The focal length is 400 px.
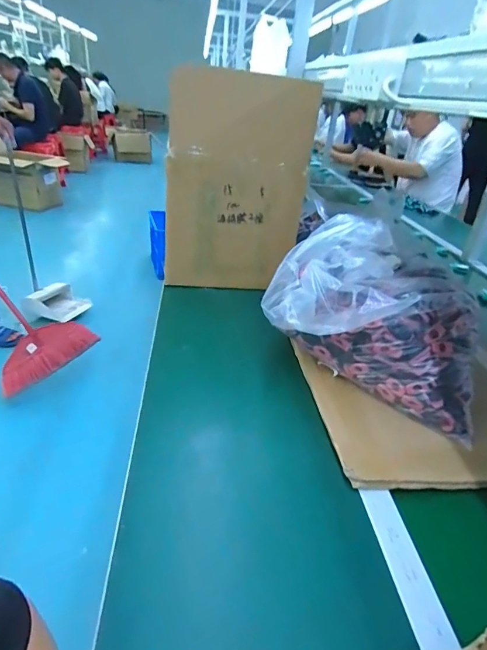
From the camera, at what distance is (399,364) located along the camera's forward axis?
618 millimetres

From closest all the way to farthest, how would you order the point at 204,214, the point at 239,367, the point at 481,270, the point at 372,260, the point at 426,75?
the point at 426,75
the point at 372,260
the point at 239,367
the point at 204,214
the point at 481,270

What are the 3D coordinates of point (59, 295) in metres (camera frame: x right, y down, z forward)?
(-1.068, -0.172, 2.318)

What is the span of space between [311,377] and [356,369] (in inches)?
3.56

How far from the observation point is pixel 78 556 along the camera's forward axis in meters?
1.131

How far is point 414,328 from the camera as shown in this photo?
0.600m

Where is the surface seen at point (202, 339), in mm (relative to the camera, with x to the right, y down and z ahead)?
(-89, 32, 870)

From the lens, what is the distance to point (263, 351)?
83.4 cm

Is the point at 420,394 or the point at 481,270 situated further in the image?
the point at 481,270

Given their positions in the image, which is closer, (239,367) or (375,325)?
(375,325)

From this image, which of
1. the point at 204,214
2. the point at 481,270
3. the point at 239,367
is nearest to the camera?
the point at 239,367

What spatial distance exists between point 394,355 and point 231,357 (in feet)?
1.112

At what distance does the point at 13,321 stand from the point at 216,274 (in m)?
1.667

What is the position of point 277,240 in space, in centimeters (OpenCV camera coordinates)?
(8.0, -19.6, 93.7)

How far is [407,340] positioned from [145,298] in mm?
1998

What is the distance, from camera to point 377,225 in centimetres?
65.7

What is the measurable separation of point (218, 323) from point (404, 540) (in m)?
0.567

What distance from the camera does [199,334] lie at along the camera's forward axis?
87.9 centimetres

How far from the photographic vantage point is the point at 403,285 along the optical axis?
2.129ft

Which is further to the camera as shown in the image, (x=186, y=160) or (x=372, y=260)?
(x=186, y=160)

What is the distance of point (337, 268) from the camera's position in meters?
0.648

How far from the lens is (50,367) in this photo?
1.658 meters

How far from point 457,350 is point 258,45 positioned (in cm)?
253.8
